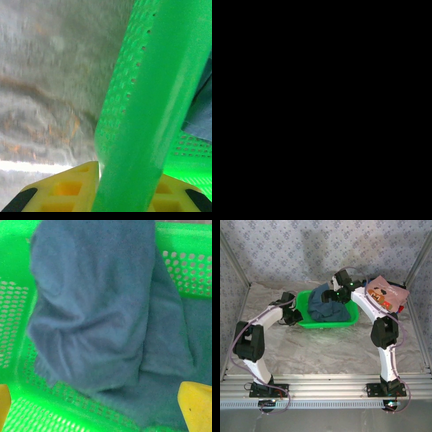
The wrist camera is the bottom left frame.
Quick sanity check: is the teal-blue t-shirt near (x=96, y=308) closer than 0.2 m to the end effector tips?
yes
